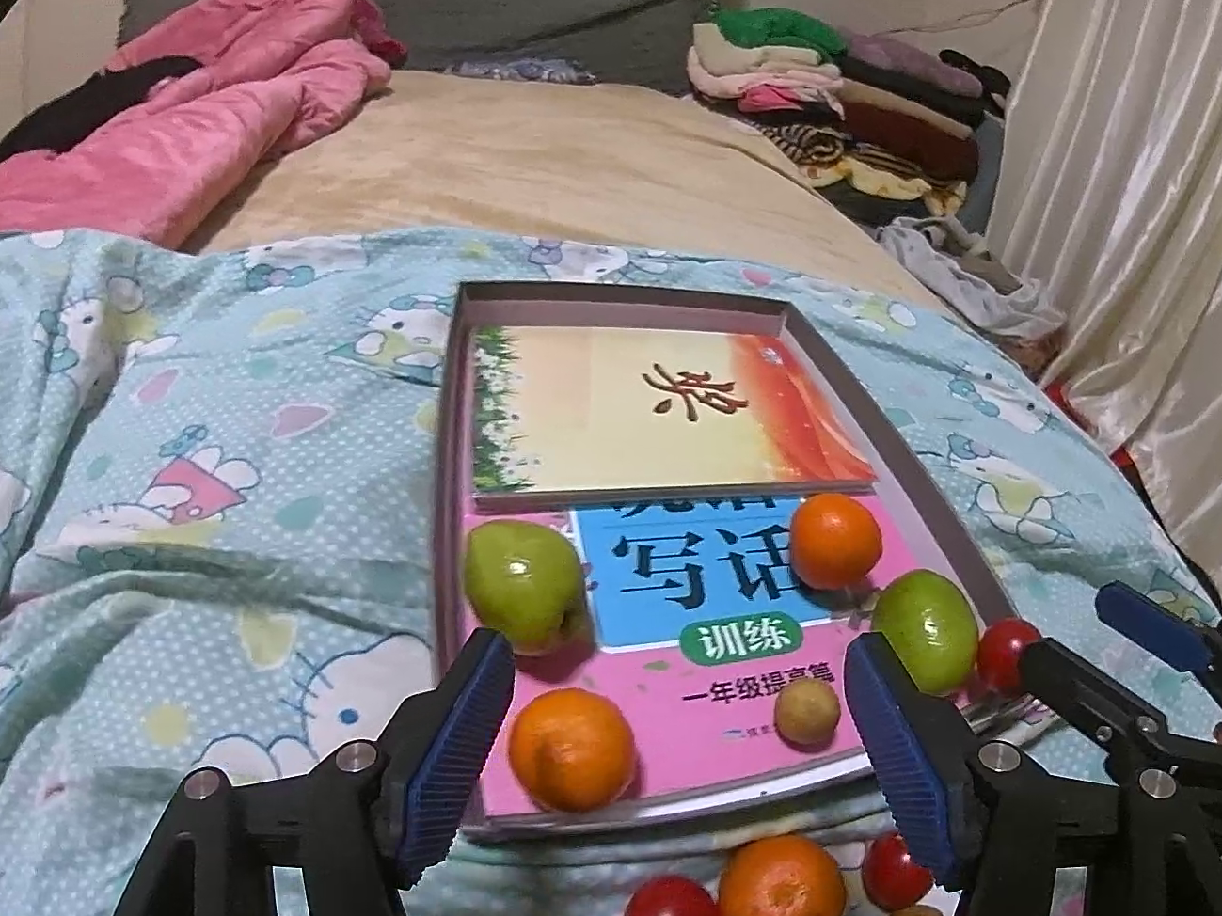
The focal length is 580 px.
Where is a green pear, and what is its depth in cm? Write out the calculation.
Pixel: (523, 586)
Endpoints: (524, 521), (530, 657)
Size in the image = √((530 − 524)² + (657 − 521)²) = 136 px
Physical size ≈ 4.5 cm
Depth = focal length × physical size / size in the image = 580 × 4.5 / 136 = 19.2 cm
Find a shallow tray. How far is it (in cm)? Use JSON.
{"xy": [923, 485], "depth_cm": 27.7}
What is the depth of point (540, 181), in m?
0.58
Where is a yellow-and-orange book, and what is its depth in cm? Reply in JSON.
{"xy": [641, 419], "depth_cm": 28.6}
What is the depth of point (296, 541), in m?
0.18
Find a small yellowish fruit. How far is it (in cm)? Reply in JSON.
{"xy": [807, 713], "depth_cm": 18.0}
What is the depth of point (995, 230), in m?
1.49
